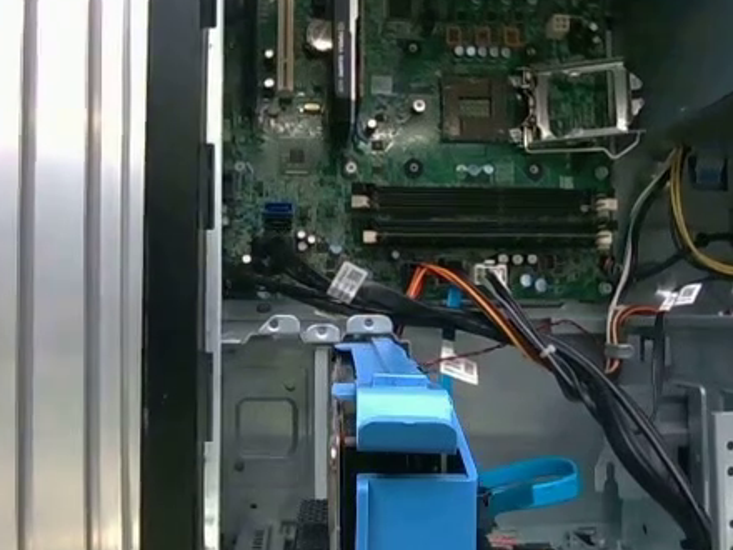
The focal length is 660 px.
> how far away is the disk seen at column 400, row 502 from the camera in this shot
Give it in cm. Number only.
10.6
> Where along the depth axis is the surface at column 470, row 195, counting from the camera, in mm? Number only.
399
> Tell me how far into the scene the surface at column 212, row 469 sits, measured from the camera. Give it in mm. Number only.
235
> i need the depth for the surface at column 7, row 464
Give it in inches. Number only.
15.2
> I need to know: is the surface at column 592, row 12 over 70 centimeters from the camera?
No.
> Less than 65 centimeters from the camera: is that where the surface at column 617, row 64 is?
Yes.
